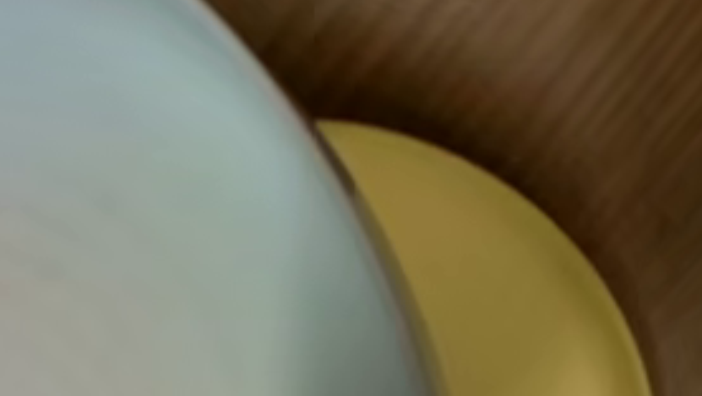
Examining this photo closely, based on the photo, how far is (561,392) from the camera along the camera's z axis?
0.220 meters

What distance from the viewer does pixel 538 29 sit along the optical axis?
0.680 feet

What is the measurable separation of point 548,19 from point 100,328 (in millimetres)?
136

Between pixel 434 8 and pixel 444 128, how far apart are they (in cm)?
3.0

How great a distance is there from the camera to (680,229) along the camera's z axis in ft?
0.679

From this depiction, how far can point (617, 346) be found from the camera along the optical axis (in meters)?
0.214

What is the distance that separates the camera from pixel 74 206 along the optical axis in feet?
0.396

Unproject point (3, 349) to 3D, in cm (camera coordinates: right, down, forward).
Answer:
(-5.1, 2.3, 12.9)

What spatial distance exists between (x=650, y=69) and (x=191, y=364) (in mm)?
142

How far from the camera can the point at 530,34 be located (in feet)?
0.682

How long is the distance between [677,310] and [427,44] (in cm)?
9.7

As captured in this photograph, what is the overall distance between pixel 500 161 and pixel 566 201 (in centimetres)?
2.0

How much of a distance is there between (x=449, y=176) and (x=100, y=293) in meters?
0.116

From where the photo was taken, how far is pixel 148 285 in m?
0.118

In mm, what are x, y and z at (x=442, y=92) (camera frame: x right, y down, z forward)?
(24, -27, 217)

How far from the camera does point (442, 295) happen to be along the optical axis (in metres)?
0.223

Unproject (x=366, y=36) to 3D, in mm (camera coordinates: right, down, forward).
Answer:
(5, -41, 219)

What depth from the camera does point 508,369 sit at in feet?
0.730
